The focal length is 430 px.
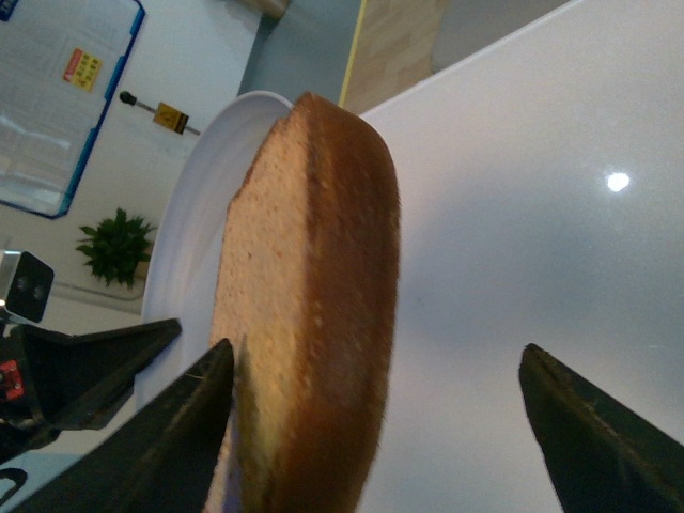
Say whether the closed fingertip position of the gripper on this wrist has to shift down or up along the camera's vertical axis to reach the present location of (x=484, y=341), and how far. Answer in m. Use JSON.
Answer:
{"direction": "down", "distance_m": 0.059}

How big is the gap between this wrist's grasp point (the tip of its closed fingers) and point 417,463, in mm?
398

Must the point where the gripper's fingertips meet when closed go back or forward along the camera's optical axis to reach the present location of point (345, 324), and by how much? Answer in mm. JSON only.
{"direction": "back", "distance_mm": 25}

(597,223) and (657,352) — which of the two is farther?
(597,223)

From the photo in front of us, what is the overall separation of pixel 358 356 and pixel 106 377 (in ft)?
0.710

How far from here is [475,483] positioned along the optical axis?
0.389m

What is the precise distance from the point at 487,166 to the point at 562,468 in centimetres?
46.5

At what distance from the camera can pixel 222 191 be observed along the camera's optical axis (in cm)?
26.0

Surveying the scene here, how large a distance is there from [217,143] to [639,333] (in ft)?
1.116

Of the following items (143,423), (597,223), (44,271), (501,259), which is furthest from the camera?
(501,259)

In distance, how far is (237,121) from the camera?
225 mm

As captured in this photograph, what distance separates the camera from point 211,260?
26.3 cm

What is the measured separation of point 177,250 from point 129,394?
93 mm

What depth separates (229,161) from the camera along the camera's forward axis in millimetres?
250

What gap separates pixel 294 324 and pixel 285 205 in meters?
0.028

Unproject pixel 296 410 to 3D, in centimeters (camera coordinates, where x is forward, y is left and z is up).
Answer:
(7.2, 0.8, -2.5)

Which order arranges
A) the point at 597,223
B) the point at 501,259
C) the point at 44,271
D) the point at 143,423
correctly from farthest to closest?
1. the point at 501,259
2. the point at 597,223
3. the point at 44,271
4. the point at 143,423

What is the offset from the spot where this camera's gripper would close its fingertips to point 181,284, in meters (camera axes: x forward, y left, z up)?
(0.172, 0.111, 0.008)

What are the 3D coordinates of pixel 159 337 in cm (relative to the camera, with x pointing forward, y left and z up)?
(25.5, 11.0, -4.6)

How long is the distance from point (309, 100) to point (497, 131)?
47.3 centimetres

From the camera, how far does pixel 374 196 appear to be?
0.273 ft

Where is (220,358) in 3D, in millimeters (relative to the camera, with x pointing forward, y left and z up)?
(90, 26, -21)

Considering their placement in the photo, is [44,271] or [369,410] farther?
[44,271]

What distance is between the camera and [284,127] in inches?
4.05

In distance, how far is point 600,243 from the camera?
1.231 feet

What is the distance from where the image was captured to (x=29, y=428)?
0.224m

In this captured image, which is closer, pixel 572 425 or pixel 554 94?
pixel 572 425
